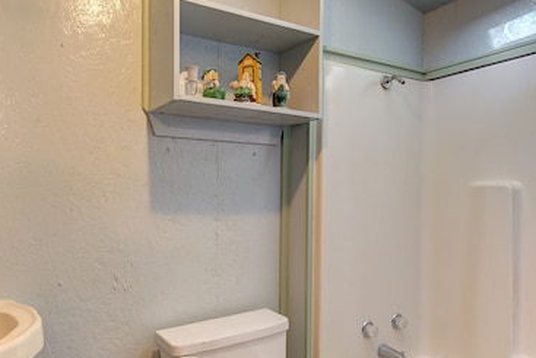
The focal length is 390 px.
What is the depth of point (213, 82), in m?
1.41
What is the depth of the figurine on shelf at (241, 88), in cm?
145.5
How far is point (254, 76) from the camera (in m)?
1.53
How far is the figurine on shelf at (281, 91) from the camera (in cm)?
155.7
